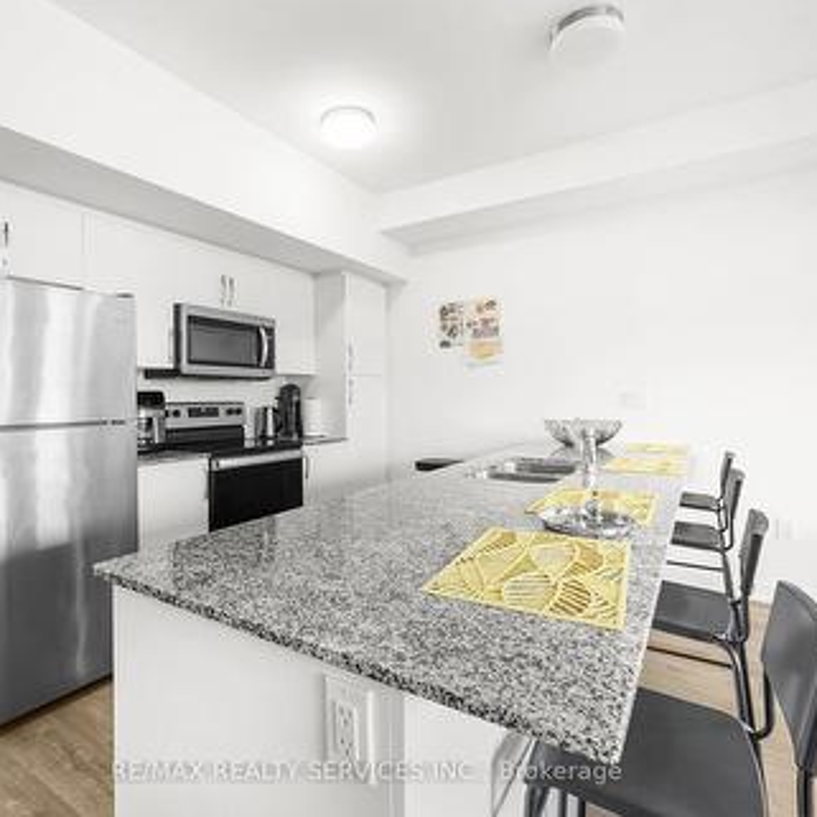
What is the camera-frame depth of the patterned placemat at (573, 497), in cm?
159.3
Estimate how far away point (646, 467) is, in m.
2.292
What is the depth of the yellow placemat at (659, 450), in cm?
277.9
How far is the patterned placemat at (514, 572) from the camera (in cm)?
99.1
